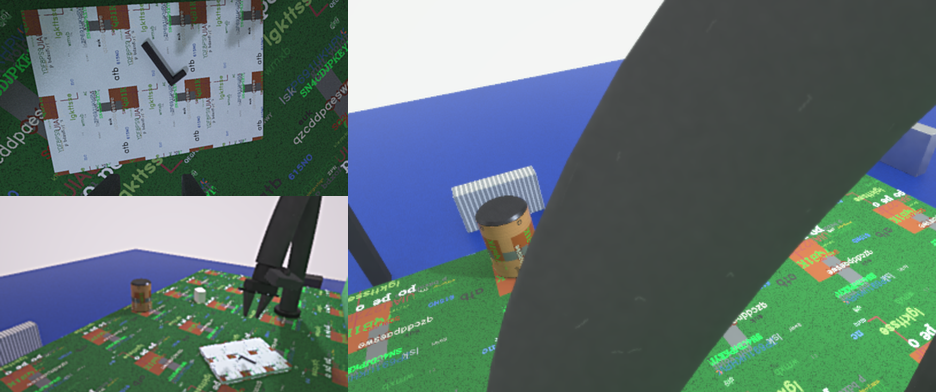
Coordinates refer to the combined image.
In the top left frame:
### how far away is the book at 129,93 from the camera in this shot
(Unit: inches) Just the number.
8.0

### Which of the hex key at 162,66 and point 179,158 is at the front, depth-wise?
hex key at 162,66

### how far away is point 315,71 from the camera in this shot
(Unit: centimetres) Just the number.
25.3

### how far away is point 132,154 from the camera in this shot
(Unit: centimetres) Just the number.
21.4

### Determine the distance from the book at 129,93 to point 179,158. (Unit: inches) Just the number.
3.2

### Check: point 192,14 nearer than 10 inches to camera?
Yep

